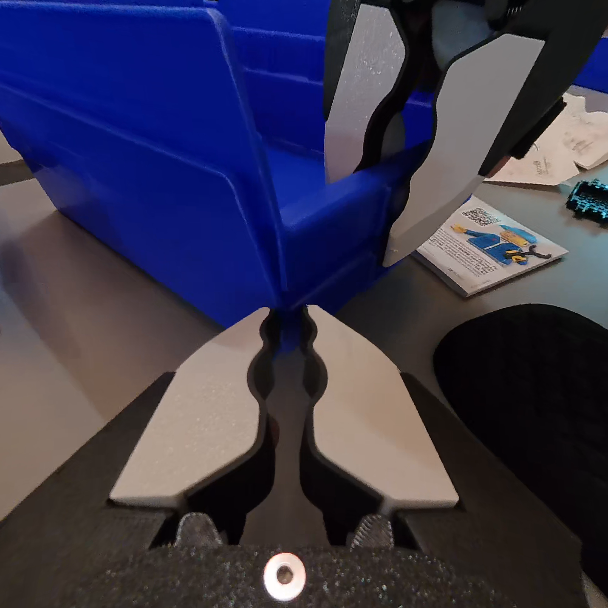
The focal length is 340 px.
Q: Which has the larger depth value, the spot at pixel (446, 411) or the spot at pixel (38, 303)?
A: The spot at pixel (38, 303) is more distant.
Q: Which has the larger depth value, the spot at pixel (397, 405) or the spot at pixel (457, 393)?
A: The spot at pixel (457, 393) is more distant.
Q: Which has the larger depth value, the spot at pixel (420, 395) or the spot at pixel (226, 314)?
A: The spot at pixel (226, 314) is more distant.
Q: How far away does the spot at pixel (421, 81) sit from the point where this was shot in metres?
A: About 0.184m.
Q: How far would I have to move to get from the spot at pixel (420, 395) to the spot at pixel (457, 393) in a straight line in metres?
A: approx 0.120m
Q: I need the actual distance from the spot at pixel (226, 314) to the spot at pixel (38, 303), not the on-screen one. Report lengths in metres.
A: That's roughly 0.145m.
